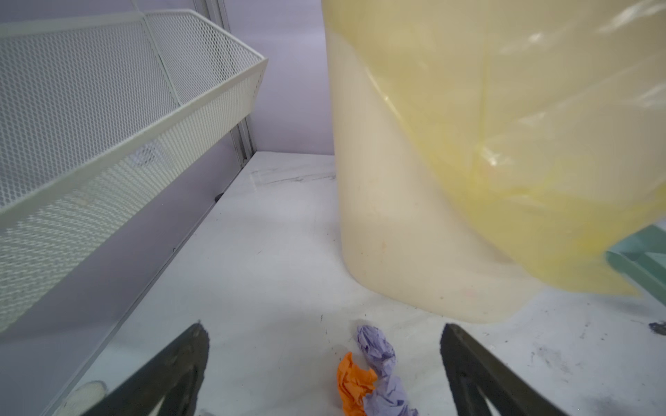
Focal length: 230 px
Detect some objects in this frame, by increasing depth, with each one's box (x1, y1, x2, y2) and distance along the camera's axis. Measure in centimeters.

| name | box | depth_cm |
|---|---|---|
| purple cloth | [357, 325, 418, 416] | 16.3 |
| beige trash bin | [326, 30, 543, 322] | 18.0 |
| orange cloth | [337, 352, 377, 416] | 18.4 |

